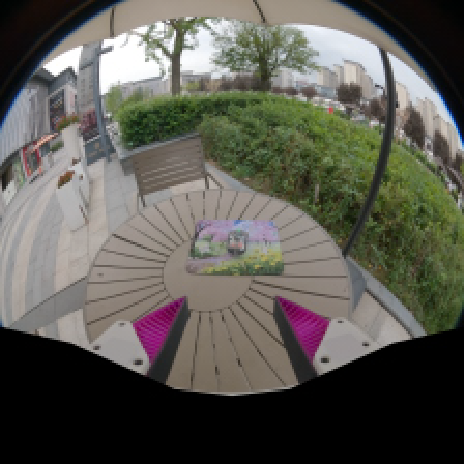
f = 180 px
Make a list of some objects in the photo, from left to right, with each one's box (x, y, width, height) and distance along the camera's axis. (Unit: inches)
brown slatted chair: [130, 133, 96, 74], 42.9 in
green tree: [184, 81, 15, 12], 152.3 in
colorful floral placemat: [186, 220, 98, 56], 21.3 in

